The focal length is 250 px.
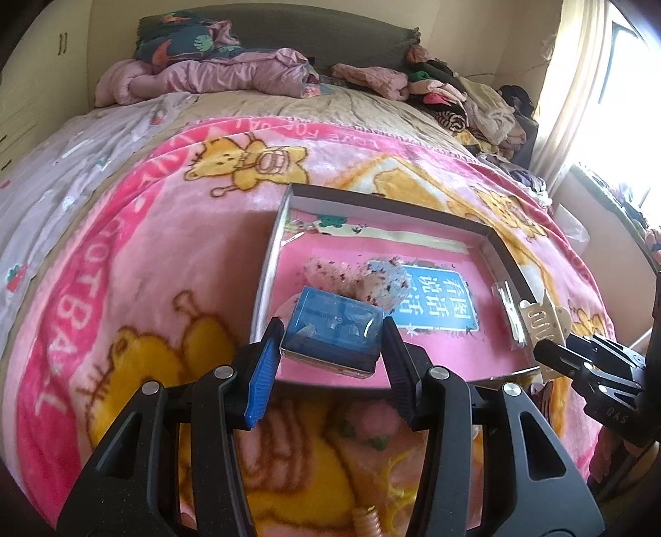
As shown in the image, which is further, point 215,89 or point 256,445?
point 215,89

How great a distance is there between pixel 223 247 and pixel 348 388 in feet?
0.60

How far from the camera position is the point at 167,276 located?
0.673 feet

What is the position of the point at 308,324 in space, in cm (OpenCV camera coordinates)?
(-0.9, 2.6, 10.5)

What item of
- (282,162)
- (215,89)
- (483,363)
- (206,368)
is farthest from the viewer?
(215,89)

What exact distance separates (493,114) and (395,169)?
143.3 cm

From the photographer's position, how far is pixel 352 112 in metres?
0.84

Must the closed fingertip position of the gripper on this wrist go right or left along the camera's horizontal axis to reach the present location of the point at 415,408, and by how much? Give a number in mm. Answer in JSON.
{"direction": "right", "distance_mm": 26}

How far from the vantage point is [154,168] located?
31.9 cm

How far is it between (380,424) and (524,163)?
2.00m

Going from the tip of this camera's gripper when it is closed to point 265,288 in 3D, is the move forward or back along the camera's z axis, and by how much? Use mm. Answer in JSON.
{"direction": "forward", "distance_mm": 62}

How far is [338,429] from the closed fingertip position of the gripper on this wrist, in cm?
8.9

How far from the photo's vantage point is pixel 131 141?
414 millimetres

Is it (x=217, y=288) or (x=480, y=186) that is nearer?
(x=217, y=288)

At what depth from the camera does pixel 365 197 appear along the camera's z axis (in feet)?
1.00

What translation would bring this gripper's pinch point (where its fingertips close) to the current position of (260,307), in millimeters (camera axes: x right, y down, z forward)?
(-50, -3, 49)

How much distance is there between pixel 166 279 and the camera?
0.666 ft

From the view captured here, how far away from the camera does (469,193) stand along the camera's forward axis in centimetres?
48.7

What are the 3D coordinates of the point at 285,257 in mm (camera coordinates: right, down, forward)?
(-45, -6, 253)

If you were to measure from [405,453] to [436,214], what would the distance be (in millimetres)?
288

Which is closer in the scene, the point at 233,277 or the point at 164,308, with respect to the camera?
the point at 164,308

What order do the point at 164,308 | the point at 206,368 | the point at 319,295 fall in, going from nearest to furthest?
the point at 319,295, the point at 206,368, the point at 164,308

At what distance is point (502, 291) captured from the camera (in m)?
0.25

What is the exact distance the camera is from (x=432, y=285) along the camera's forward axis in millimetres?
263

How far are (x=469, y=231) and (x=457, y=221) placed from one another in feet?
0.10

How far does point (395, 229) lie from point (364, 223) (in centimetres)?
4.2

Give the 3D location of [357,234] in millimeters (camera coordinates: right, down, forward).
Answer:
(33, -35, 301)
